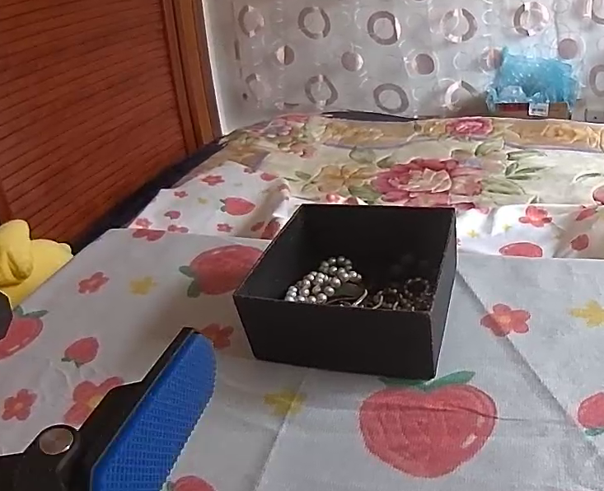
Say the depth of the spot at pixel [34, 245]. 0.742 m
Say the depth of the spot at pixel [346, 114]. 1.606 m
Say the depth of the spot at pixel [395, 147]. 1.386 m
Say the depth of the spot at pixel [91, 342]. 0.401 m
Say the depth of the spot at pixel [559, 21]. 1.737 m
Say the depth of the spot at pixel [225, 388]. 0.335 m
